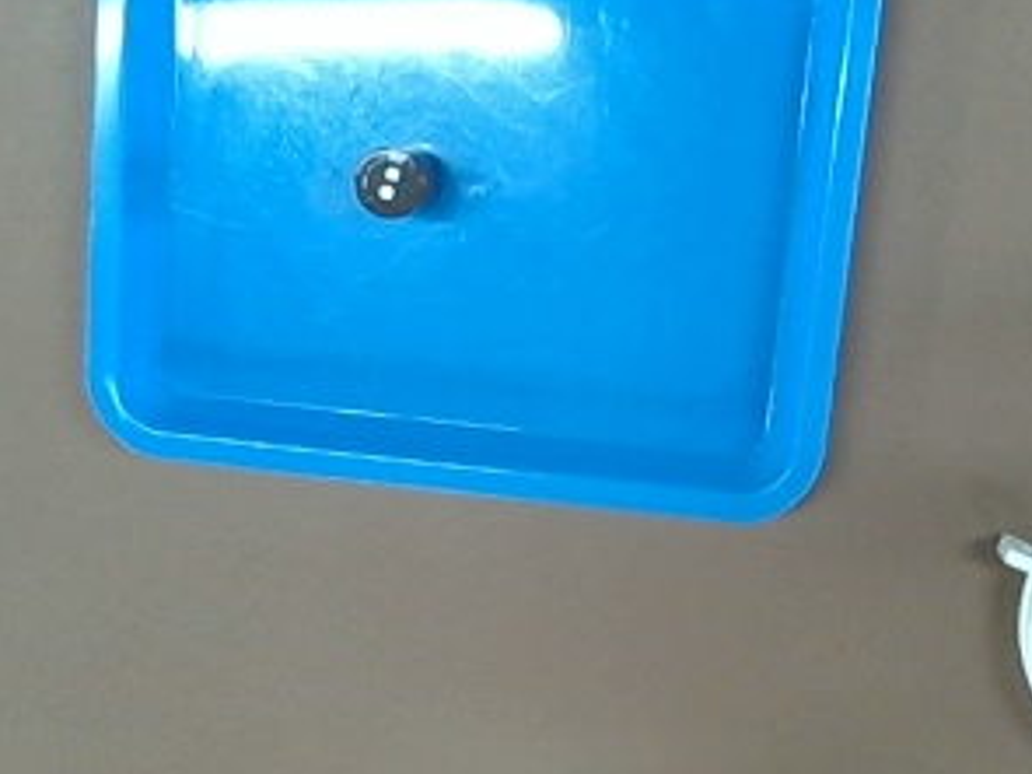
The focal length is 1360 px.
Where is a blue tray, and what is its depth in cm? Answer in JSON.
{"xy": [603, 89], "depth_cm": 60.0}
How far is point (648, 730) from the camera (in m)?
0.65
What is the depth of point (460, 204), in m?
0.61
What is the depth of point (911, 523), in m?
0.63
